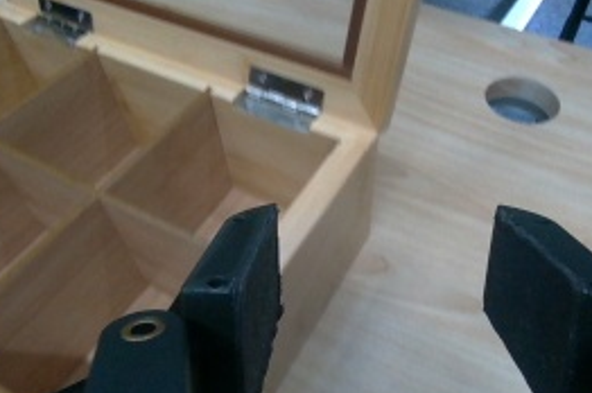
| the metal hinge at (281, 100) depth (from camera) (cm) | 22 |
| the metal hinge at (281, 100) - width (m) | 0.02 |
